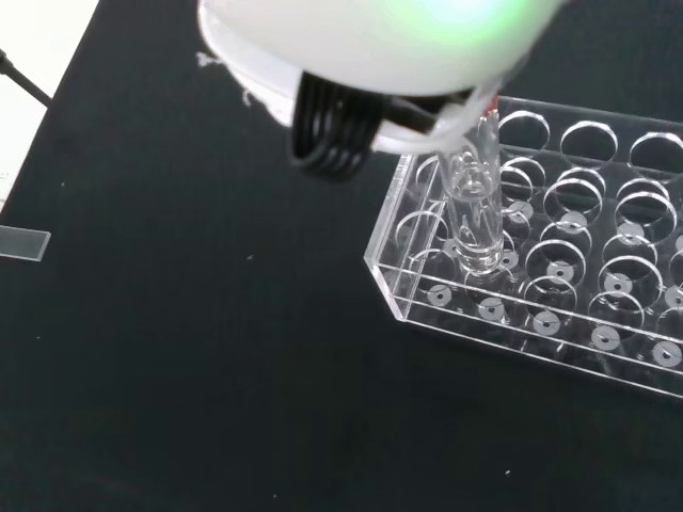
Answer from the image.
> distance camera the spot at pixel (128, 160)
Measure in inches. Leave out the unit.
14.7
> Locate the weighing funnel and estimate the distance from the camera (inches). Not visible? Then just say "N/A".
N/A
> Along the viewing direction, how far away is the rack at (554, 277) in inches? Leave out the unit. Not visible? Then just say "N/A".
11.4
